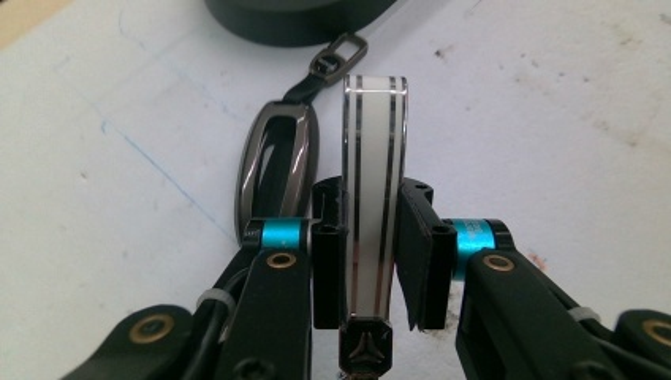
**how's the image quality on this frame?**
It's a bit soft and grainy, but the main objects are easy to make out.

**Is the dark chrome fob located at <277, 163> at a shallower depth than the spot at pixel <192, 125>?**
yes

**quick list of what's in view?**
black gripper, white-and-chrome fob-like item, dark chrome fob with clasp, dark rounded object, marked white surface

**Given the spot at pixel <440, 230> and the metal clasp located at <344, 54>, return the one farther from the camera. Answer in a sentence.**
When the spot at pixel <440, 230> and the metal clasp located at <344, 54> are compared by camera distance, the farther is the metal clasp located at <344, 54>.

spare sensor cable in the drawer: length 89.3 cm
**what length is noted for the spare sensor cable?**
89.3 cm

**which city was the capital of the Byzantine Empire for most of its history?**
Constantinople was its capital for most of its history.

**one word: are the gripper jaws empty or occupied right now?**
Occupied

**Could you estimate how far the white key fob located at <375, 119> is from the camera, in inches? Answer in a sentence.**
The white key fob located at <375, 119> has a depth from the camera of 3.5 inches.

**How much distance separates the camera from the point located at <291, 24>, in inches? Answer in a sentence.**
Along the camera's viewing axis, the point located at <291, 24> is 8.3 inches out.

